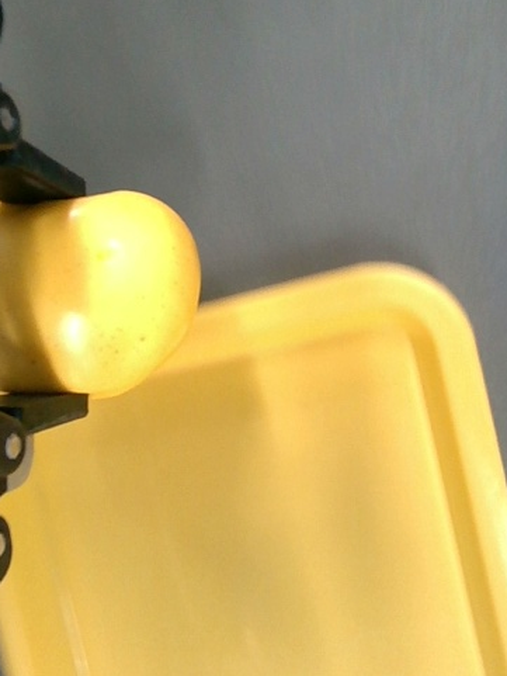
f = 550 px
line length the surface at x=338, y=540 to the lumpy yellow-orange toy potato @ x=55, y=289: 19 centimetres
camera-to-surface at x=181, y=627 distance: 29 centimetres
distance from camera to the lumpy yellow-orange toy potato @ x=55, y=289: 14 centimetres
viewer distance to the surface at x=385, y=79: 24 centimetres
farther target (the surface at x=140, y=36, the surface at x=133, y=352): The surface at x=140, y=36
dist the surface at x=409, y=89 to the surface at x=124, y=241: 16 centimetres
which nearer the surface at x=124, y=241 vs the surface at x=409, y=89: The surface at x=124, y=241
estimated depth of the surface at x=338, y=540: 26 centimetres
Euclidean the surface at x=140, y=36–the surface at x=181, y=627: 31 centimetres
